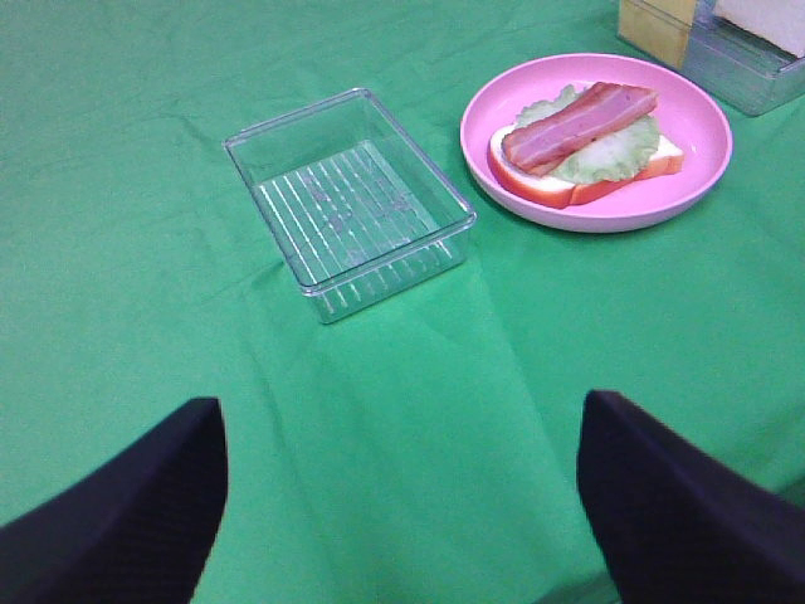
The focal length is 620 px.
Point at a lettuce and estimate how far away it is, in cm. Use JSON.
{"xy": [619, 154], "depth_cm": 48.8}
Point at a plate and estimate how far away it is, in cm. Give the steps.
Location: (692, 120)
Edges: (460, 142), (731, 142)
Size in the image = 731 - 460 = 271 px
Real size ≈ 20.7 cm
Depth = focal length * real size / size in the image = 620 * 20.7 / 271 = 47.4 cm
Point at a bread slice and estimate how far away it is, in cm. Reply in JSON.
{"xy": [551, 191], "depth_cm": 47.7}
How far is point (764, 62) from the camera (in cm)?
59.0
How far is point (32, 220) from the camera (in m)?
0.54
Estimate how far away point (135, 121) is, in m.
0.62
